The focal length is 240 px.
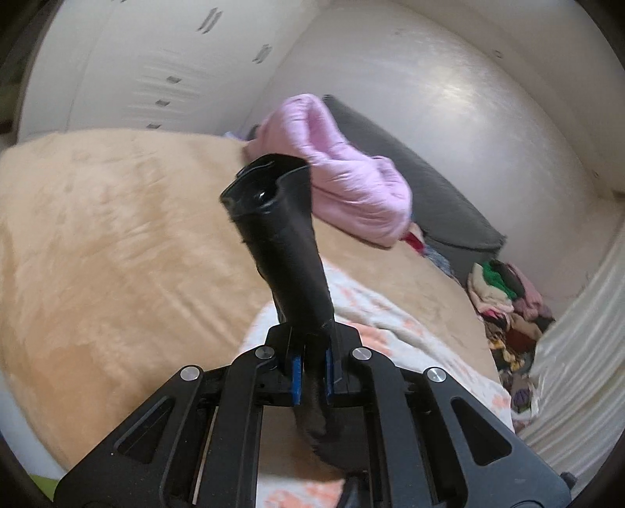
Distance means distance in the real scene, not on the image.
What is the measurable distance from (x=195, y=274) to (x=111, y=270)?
0.498 feet

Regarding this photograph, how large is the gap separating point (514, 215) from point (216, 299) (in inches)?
101.34

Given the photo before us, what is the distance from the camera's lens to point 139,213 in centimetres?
39.6

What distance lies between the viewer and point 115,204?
0.365 m

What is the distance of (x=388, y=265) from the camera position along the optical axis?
102.6cm

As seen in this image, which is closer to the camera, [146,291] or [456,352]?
[146,291]

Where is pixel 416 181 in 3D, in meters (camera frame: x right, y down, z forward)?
(0.890, -0.582, 1.861)

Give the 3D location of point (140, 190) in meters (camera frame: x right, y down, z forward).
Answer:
(-0.400, -0.138, 0.444)

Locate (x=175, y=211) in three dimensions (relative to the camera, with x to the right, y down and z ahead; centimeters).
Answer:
(-30.7, -8.6, 47.6)

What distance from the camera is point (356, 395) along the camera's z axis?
0.219 ft

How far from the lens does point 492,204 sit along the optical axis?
1795 millimetres

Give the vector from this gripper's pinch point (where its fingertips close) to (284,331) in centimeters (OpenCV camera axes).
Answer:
(-1.1, -0.2, -3.8)

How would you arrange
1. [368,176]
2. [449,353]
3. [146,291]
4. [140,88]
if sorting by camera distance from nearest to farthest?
[146,291] → [449,353] → [368,176] → [140,88]

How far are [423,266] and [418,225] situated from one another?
603 millimetres

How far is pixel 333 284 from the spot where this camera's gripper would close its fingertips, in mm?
487

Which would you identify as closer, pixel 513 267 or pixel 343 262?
pixel 343 262

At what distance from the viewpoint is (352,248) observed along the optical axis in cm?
92.1

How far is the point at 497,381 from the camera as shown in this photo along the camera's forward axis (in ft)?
2.471

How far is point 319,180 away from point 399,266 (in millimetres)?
566

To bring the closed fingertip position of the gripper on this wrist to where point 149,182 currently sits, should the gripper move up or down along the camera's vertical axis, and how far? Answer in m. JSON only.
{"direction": "up", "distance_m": 0.204}

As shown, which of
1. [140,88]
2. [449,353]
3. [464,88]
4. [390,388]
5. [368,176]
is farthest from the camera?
[464,88]

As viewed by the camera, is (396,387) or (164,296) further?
(164,296)

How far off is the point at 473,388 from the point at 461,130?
6.978 feet

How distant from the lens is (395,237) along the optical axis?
3.762 ft

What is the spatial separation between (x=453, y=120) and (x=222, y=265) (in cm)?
232.2

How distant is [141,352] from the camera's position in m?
0.226

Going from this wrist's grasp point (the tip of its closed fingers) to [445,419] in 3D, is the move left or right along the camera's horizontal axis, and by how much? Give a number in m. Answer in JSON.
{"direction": "right", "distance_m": 0.038}
